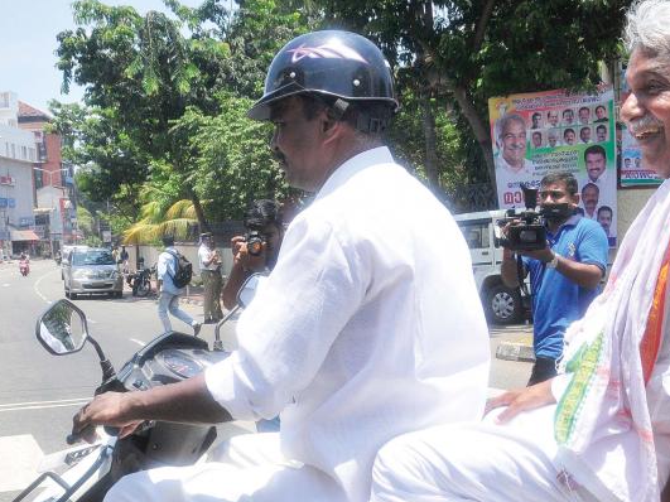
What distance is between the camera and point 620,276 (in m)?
1.67

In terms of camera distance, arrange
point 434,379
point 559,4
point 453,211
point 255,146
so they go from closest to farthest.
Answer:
point 434,379
point 559,4
point 453,211
point 255,146

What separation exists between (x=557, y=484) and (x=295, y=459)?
1.80ft

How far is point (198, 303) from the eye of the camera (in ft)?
70.5

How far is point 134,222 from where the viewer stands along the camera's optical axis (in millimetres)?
40797

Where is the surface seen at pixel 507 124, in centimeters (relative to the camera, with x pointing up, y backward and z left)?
(199, -1359, -271)

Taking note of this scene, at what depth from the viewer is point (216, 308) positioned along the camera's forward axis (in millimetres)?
16481

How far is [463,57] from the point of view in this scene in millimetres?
13303

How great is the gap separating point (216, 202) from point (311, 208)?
21195mm

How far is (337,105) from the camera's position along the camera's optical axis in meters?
1.85

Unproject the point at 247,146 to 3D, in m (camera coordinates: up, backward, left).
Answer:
(2.50, -20.64, 2.09)

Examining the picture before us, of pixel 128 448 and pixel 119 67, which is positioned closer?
pixel 128 448

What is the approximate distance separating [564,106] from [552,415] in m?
12.5

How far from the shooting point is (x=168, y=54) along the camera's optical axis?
76.8 ft

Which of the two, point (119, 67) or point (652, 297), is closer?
point (652, 297)

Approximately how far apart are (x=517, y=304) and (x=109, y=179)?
18.6 meters

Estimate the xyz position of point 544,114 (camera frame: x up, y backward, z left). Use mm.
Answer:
(2140, -13533, -3269)

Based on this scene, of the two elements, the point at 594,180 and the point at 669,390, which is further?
the point at 594,180

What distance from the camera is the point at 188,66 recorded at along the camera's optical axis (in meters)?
23.2

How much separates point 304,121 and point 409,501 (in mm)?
832

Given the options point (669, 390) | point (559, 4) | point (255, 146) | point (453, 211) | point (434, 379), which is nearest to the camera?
point (669, 390)

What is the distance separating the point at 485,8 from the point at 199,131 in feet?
35.3

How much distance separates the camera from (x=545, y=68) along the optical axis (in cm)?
1263
